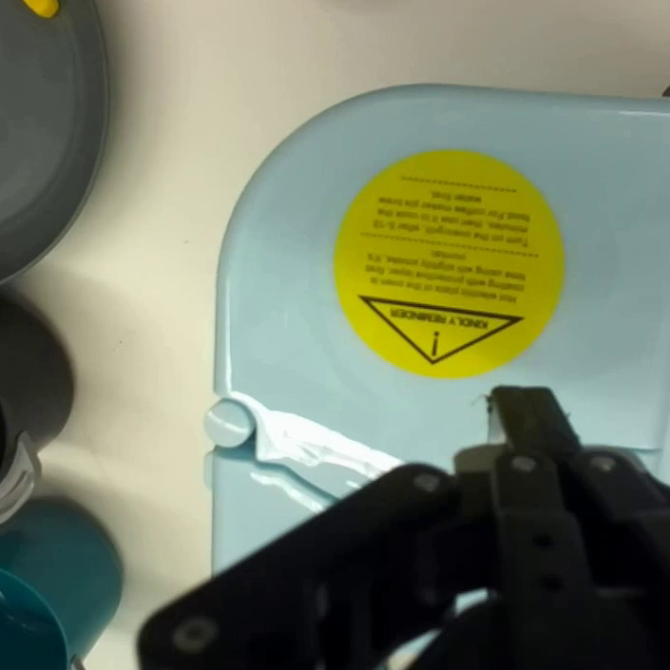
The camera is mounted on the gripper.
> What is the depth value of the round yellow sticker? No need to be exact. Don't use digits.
eight inches
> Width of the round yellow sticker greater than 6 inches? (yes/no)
no
